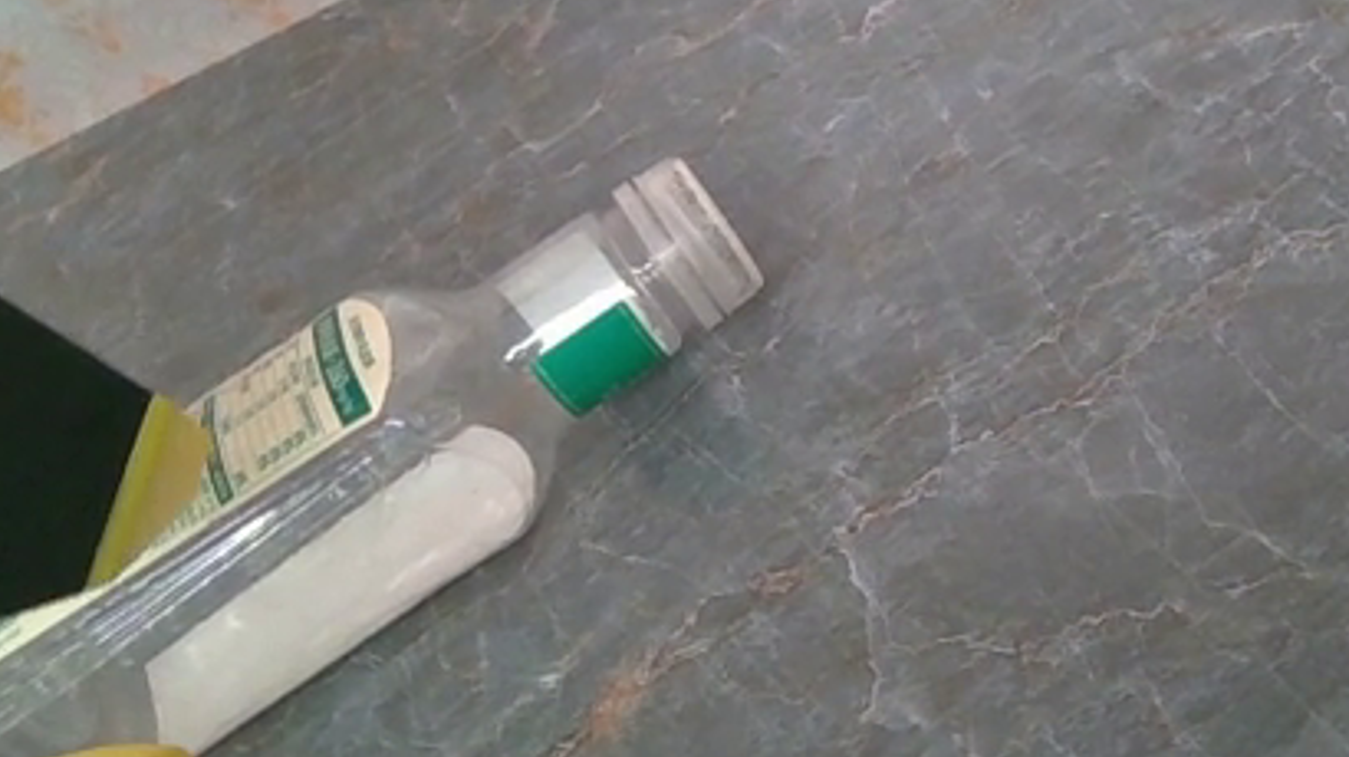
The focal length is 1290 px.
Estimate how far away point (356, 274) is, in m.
0.417
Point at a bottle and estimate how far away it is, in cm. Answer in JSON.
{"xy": [383, 459], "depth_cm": 28.2}
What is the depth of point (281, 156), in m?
0.481
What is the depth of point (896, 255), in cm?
32.3
